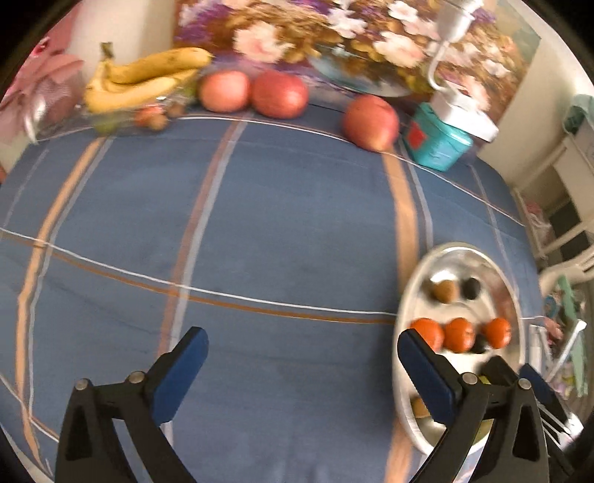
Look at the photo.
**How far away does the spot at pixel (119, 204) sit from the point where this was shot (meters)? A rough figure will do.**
0.18 meters

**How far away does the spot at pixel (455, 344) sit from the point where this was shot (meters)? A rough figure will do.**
0.17 meters

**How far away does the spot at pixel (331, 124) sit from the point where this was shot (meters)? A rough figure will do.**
0.28 meters

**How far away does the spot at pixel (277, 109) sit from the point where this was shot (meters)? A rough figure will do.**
0.25 meters

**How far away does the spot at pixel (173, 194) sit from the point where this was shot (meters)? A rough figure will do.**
0.19 meters

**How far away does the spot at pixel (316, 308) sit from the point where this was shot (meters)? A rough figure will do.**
0.18 meters

